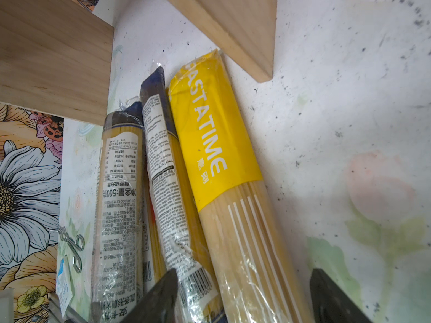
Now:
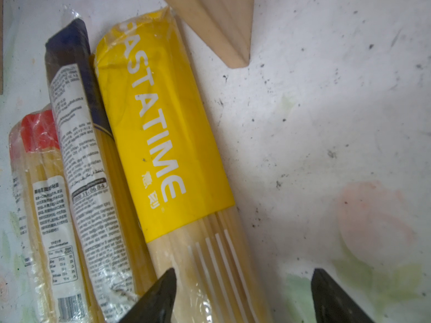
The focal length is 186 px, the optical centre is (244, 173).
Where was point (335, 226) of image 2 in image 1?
[345, 192]
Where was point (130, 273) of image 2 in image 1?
[187, 232]
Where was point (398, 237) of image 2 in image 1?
[400, 196]
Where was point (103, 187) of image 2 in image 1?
[172, 172]
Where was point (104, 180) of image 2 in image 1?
[172, 167]
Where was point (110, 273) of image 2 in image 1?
[174, 231]
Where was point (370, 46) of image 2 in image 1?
[363, 49]
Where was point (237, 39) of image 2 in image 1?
[262, 61]
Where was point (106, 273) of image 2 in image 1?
[171, 231]
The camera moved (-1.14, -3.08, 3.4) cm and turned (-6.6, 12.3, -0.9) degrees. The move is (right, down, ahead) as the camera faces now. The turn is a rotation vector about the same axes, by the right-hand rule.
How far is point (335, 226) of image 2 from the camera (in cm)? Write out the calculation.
In image 1: (345, 192)
Lens distortion: small
With the camera's turn undone = (345, 192) rotated by (6.6, -12.3, 0.9) degrees = (298, 171)
Disparity in y = 171 − 226 = -55 px
Pixels from centre = 171 − 173 = -2 px
Depth = (focal length × move down − pixels from centre × move ahead) ÷ disparity = (186 × (-3.08) − (-2) × 3.4) ÷ (-55) = (-572.88 − (-6.8)) ÷ (-55) = -566.08 ÷ (-55) = 10.3 cm
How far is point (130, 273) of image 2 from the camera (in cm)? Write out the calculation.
In image 1: (187, 232)
Lens distortion: small, but non-square pixels can throw off triangulation
Estimated depth ≈ 11.8 cm
